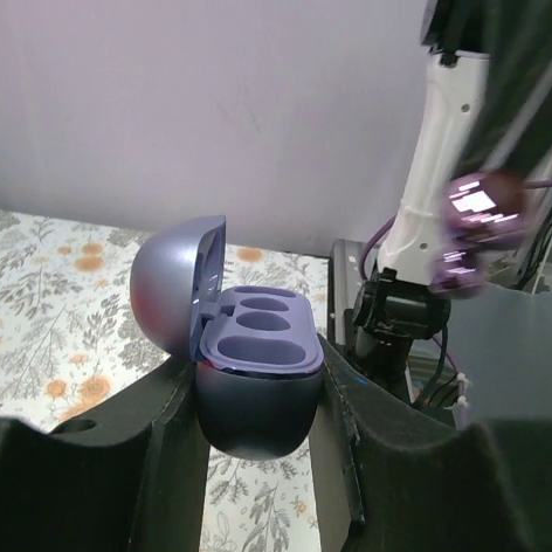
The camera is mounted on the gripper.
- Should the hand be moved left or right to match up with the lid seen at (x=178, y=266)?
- left
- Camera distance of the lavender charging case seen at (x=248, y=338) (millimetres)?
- 100 mm
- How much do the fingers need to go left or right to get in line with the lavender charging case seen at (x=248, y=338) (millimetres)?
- left by 2 mm
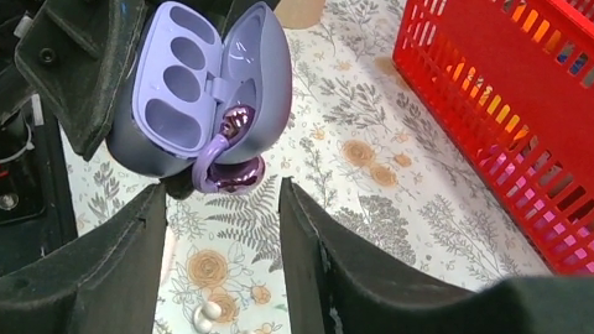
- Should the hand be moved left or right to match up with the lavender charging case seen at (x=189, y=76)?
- left
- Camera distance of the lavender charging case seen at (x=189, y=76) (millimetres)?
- 151 mm
